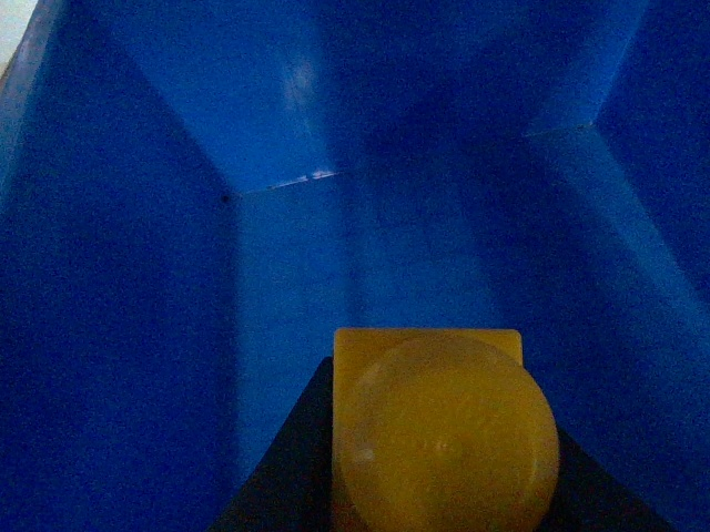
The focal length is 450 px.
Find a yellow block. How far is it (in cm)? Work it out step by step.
Pixel: (445, 432)
Opposite edges: (334, 430), (555, 430)
Span in the image = 555 - 334 = 221 px
Physical span ≈ 3.3 cm
Distance from the camera = focal length × physical span / span in the image = 450 × 3.3 / 221 = 6.7 cm
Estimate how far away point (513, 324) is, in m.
0.281
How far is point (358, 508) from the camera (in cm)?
6.5
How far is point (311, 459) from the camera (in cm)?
6.5
